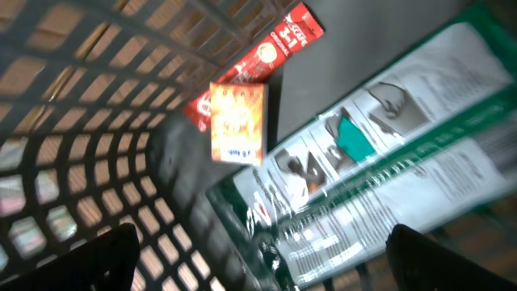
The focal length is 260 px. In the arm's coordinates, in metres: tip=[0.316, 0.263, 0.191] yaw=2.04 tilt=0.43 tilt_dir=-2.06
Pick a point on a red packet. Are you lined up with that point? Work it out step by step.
Red packet: at (299, 31)
Going straight down, the gripper lands at: (303, 163)
Offset right in the picture ≈ -0.006 m
Offset up in the picture ≈ 0.121 m
Picture right, in the arm's axes = (cos(yaw), sin(yaw)) = (cos(2.04), sin(2.04)) = (-0.452, 0.892)
Picture up, in the arm's axes = (-sin(yaw), cos(yaw)) = (-0.892, -0.452)
Move = offset right × picture right + offset up × picture up = -0.006 × (-0.452, 0.892) + 0.121 × (-0.892, -0.452) = (-0.105, -0.060) m
Goal = tip + move = (0.316, 0.263) + (-0.105, -0.060) = (0.211, 0.203) m
Length of the move = √((-0.105)² + (-0.060)²) = 0.121 m
Lined up (within 0.02 m)? 0.121 ≥ 0.02, so no
